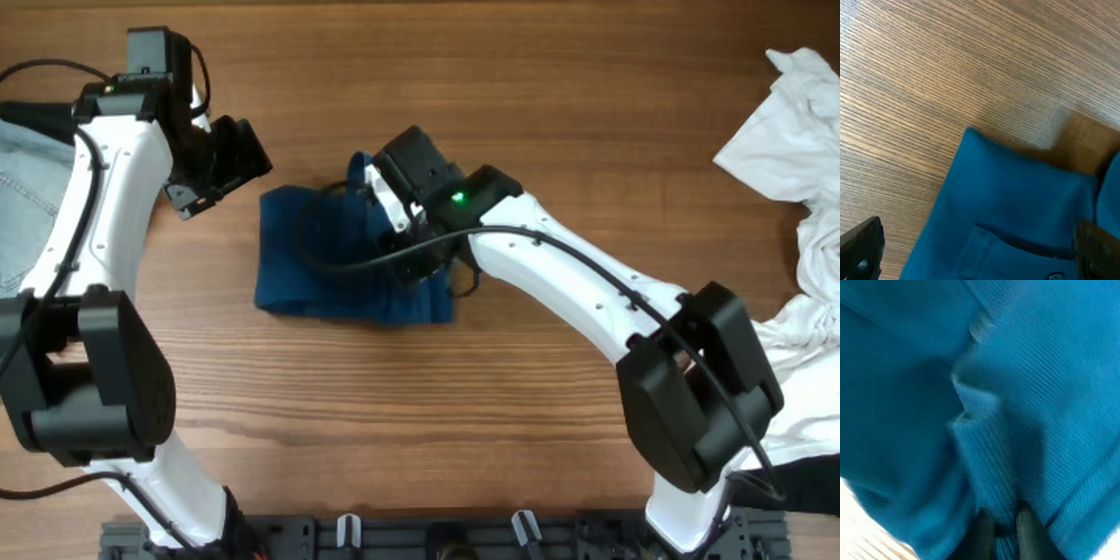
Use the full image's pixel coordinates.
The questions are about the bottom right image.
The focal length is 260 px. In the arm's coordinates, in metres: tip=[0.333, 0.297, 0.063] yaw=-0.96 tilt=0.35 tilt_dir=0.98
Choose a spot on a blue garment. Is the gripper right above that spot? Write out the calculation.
Blue garment: at (1060, 395)
Going straight down, the gripper lands at: (1025, 459)
Error right in the image ~ 0.021 m
Error up in the image ~ 0.042 m
Image right, in the arm's axes = (cos(yaw), sin(yaw)) = (cos(-0.96), sin(-0.96)) = (0.574, -0.819)
Image up, in the arm's axes = (-sin(yaw), cos(yaw)) = (0.819, 0.574)
Move = error right * image right + error up * image up = 0.021 * (0.574, -0.819) + 0.042 * (0.819, 0.574) = (0.046, 0.007) m
New position = tip + move = (0.333, 0.297) + (0.046, 0.007) = (0.379, 0.304) m
Length of the move = sqrt(0.046**2 + 0.007**2) = 0.047 m
Lined up (within 0.02 m)? 0.047 >= 0.02, so no
